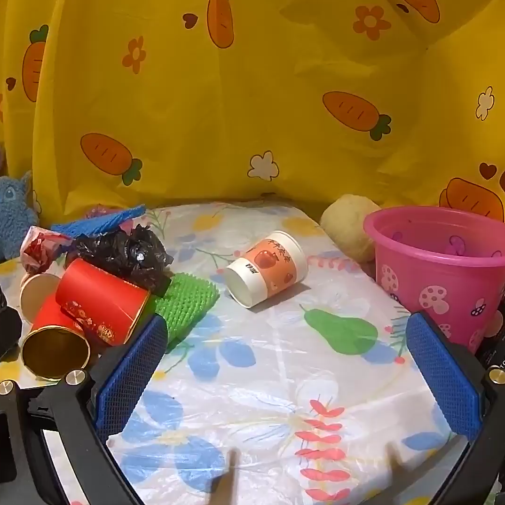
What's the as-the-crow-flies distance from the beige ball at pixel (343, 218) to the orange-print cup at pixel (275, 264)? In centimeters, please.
27.0 centimeters

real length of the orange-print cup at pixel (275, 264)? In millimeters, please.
97 millimeters

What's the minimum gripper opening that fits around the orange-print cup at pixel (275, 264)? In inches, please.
2.3 inches

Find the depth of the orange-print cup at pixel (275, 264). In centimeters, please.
32.0 centimeters

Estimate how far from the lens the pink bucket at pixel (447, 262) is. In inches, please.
10.0 inches

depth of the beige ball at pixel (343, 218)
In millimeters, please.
551 millimeters

